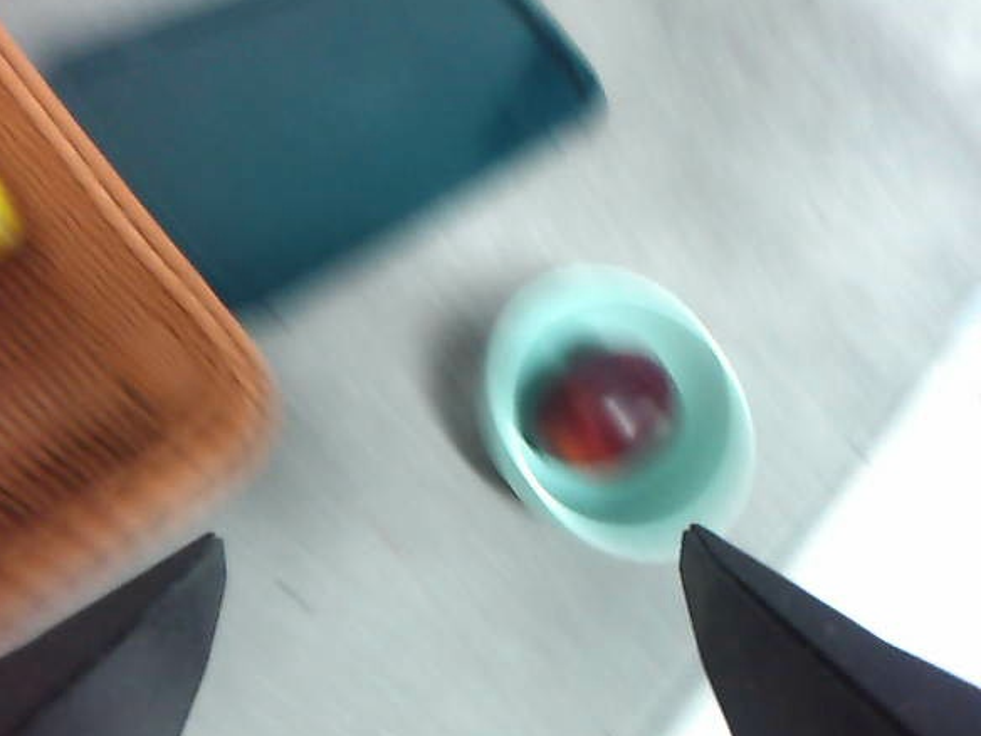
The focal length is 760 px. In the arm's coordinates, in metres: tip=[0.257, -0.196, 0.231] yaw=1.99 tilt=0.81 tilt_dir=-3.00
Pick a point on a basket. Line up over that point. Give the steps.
Basket: pixel (91, 390)
Spot straight below the gripper: (313, 643)
Error right in the picture ≈ -0.095 m
Error up in the picture ≈ 0.092 m
Picture right, in the arm's axes = (cos(yaw), sin(yaw)) = (cos(1.99), sin(1.99)) = (-0.407, 0.913)
Picture up, in the arm's axes = (-sin(yaw), cos(yaw)) = (-0.913, -0.407)
Move = error right · picture right + error up · picture up = -0.095 · (-0.407, 0.913) + 0.092 · (-0.913, -0.407) = (-0.045, -0.124) m
Goal = tip + move = (0.257, -0.196) + (-0.045, -0.124) = (0.212, -0.320) m
Length of the move = √((-0.045)² + (-0.124)²) = 0.132 m
Lined up already (within 0.02 m)? 0.132 ≥ 0.02, so no
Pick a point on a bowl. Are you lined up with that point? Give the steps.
Bowl: pixel (635, 513)
Spot straight below the gripper: (313, 643)
Error right in the picture ≈ 0.138 m
Error up in the picture ≈ 0.057 m
Picture right, in the arm's axes = (cos(yaw), sin(yaw)) = (cos(1.99), sin(1.99)) = (-0.407, 0.913)
Picture up, in the arm's axes = (-sin(yaw), cos(yaw)) = (-0.913, -0.407)
Move = error right · picture right + error up · picture up = 0.138 · (-0.407, 0.913) + 0.057 · (-0.913, -0.407) = (-0.108, 0.103) m
Goal = tip + move = (0.257, -0.196) + (-0.108, 0.103) = (0.149, -0.093) m
Length of the move = √((-0.108)² + 0.103²) = 0.149 m
Lined up (within 0.02 m)? 0.149 ≥ 0.02, so no
